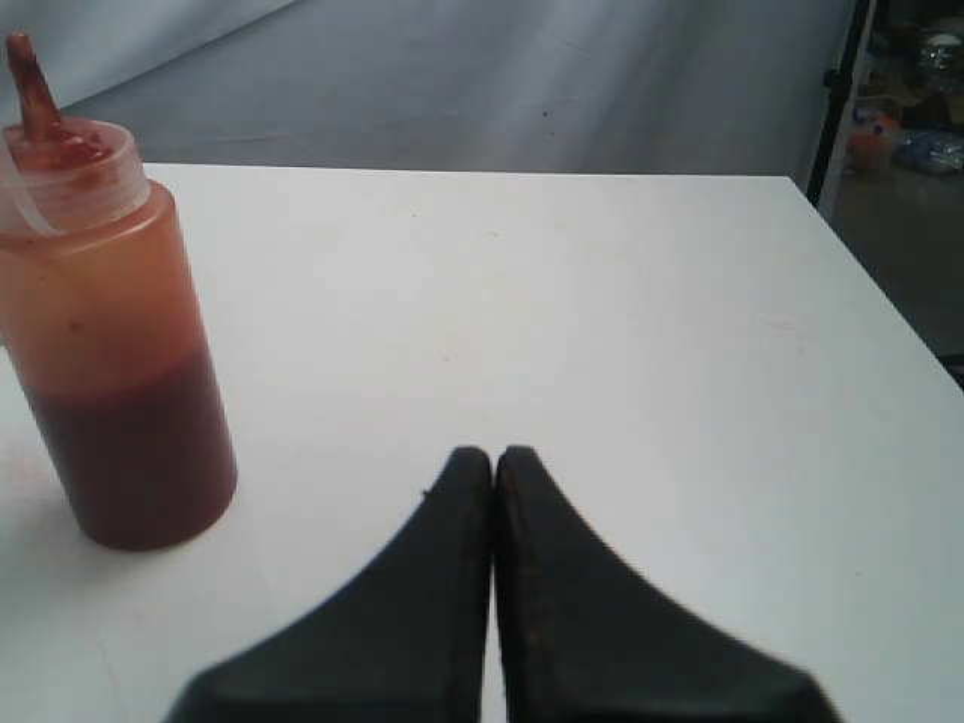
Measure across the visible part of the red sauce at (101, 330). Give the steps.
Real size ≈ 21.1 cm
Opposite edges: (40, 68), (153, 549)
Apparent size = sqrt((153 - 40)^2 + (549 - 68)^2) = 494 px
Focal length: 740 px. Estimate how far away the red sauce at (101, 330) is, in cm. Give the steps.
Depth = focal length * real size / apparent size = 740 * 21.1 / 494 = 31.6 cm
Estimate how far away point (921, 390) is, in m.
0.470
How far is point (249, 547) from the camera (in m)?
0.354
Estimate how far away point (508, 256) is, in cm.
58.9
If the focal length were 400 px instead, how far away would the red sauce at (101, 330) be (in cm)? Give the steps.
Depth = focal length * real size / apparent size = 400 * 21.1 / 494 = 17.1 cm
